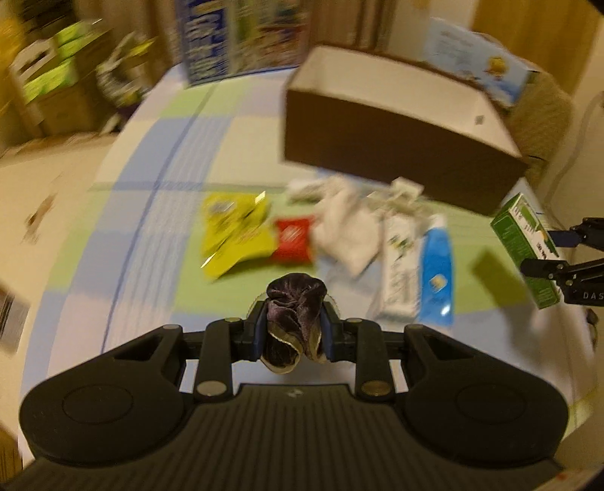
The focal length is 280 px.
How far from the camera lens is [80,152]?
80.1 cm

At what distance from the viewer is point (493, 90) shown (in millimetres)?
446

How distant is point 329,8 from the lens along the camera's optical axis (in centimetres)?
111.4

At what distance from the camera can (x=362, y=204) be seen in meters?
0.327

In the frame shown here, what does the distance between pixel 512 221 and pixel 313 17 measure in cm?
154.3

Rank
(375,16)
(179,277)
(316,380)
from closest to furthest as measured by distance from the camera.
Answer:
(316,380), (179,277), (375,16)

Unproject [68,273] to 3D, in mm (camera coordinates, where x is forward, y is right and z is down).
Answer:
(268, -286, 42)

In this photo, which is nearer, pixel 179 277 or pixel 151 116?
pixel 179 277

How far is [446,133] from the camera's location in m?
0.286

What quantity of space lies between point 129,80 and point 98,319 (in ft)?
3.474

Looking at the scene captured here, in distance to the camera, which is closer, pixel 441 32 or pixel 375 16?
pixel 441 32

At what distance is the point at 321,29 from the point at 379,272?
1525mm

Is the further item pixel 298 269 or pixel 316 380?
pixel 298 269

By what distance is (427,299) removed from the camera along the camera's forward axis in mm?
283

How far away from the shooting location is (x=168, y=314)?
0.259m

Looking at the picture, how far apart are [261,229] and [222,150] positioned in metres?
0.175

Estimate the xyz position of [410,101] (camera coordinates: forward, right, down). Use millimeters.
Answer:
(487, 234, -280)

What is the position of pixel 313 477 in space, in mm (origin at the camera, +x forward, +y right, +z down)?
(35, 3, 41)

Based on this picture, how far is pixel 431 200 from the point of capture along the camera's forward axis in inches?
14.96

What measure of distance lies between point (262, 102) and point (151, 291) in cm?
39.4

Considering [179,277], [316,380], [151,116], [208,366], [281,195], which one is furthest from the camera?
[151,116]

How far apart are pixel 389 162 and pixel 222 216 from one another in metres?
0.226

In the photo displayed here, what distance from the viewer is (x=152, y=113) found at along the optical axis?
1.498ft
